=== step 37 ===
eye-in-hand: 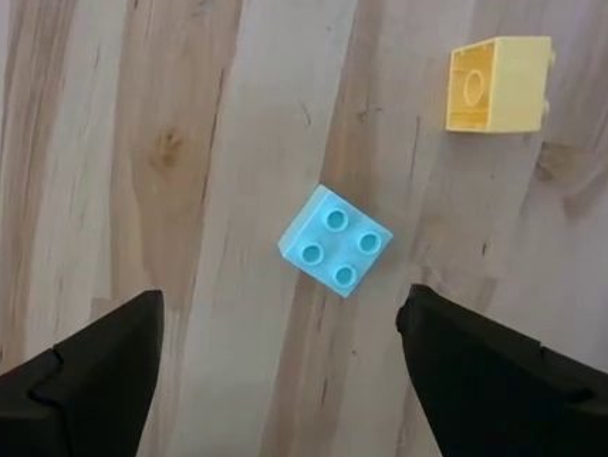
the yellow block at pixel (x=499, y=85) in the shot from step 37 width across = 3 cm
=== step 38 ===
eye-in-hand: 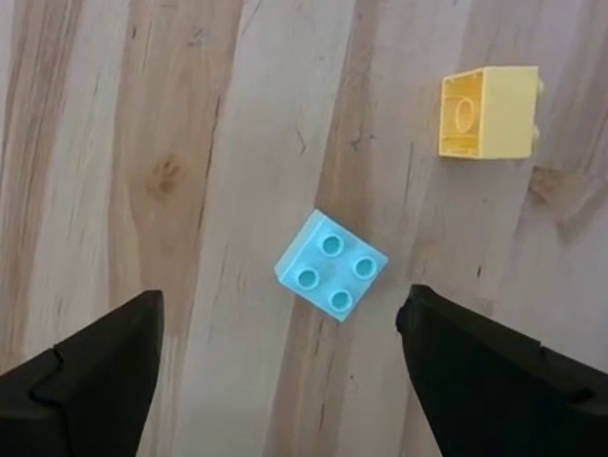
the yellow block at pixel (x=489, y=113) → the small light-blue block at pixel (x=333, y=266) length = 8 cm
